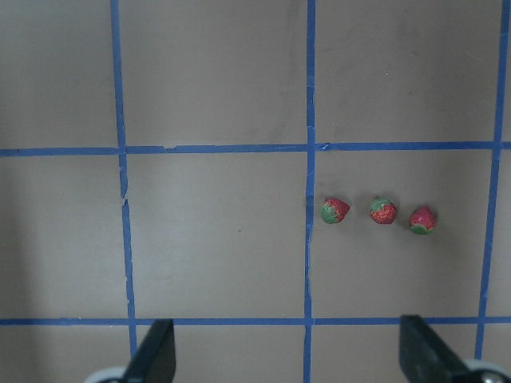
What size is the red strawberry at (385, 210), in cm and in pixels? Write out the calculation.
Real span ≈ 3.0 cm
Opposite edges: (370, 210), (396, 210)
Span in the image = 396 − 370 = 26 px
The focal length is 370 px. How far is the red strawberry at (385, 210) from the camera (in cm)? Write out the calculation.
Distance = focal length × real span ÷ span in the image = 370 × 3.0 ÷ 26 = 42.7 cm
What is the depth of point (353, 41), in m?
0.45
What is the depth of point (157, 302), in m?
0.51
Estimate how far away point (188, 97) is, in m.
0.47
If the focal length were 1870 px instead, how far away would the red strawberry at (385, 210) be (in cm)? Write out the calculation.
Distance = focal length × real span ÷ span in the image = 1870 × 3.0 ÷ 26 = 215.8 cm
